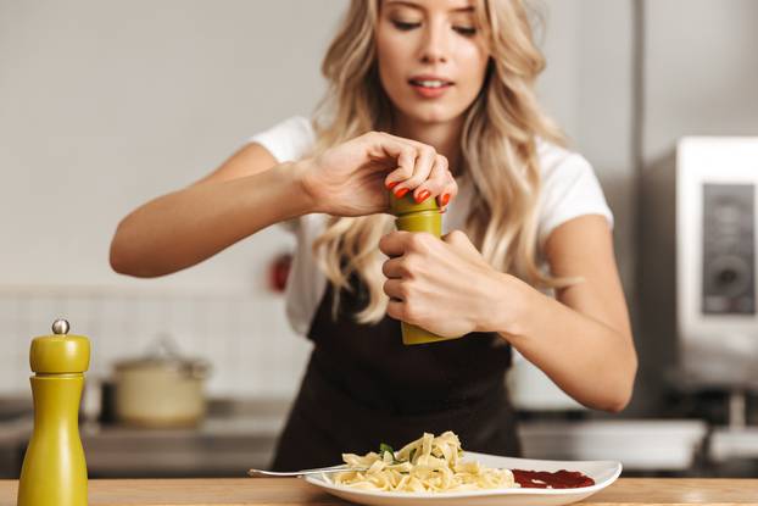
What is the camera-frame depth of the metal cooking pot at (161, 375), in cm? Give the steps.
Opposite edges: (110, 375), (210, 375)
Actual size parallel to the image plane ≈ 28.8 cm
Size in pixels = 210 - 110 = 100 px
Focal length ≈ 940 px
Distance = focal length * actual size / size in pixels = 940 * 28.8 / 100 = 270.7 cm
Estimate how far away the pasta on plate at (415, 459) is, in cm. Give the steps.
Opposite edges: (332, 480), (511, 471)
Actual size parallel to the image plane ≈ 19.6 cm
Size in pixels = sqrt((511 - 332)^2 + (480 - 471)^2) = 179 px
Distance = focal length * actual size / size in pixels = 940 * 19.6 / 179 = 102.9 cm
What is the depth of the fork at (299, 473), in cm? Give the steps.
Opposite edges: (248, 474), (365, 468)
Actual size parallel to the image plane ≈ 13.7 cm
Size in pixels = sqrt((365 - 248)^2 + (474 - 468)^2) = 117 px
Distance = focal length * actual size / size in pixels = 940 * 13.7 / 117 = 110.1 cm
